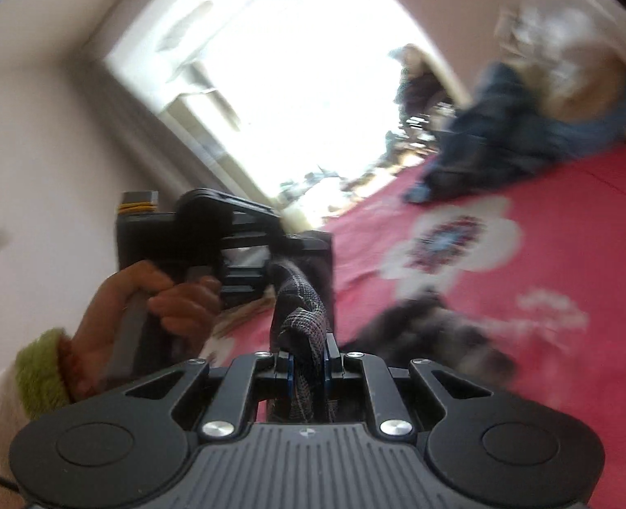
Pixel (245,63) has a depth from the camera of 2.51 metres.
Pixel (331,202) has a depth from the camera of 2.79 metres.
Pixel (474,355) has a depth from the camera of 0.20 metres.
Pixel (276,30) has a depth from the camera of 2.34 metres.
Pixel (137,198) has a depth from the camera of 0.25 metres.
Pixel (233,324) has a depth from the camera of 0.74 metres.
